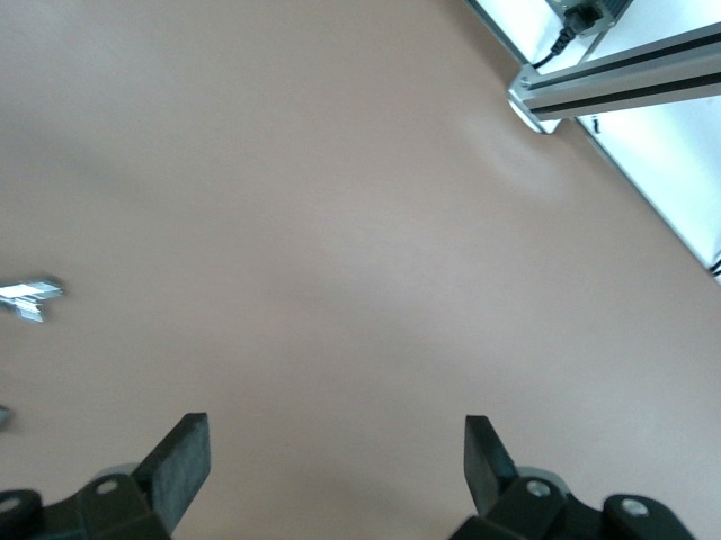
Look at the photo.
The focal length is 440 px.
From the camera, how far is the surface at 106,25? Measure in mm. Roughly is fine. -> Roughly 384 millimeters.
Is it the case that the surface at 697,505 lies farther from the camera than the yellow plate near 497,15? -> Not in view.
